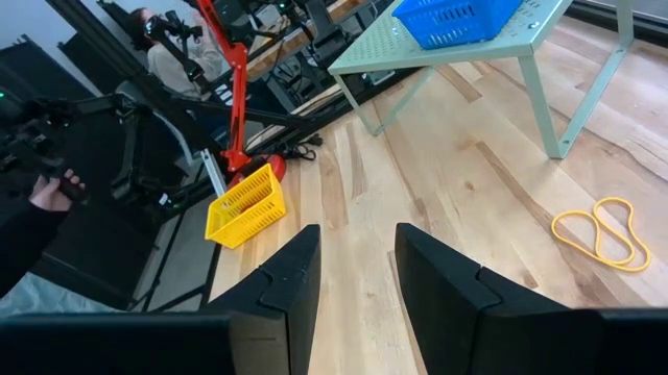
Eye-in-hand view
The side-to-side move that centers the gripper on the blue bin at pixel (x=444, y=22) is 4 in to the right.
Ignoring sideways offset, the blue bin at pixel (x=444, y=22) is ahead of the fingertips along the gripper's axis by 12 in.
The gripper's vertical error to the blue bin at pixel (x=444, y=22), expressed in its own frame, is 4 in up.
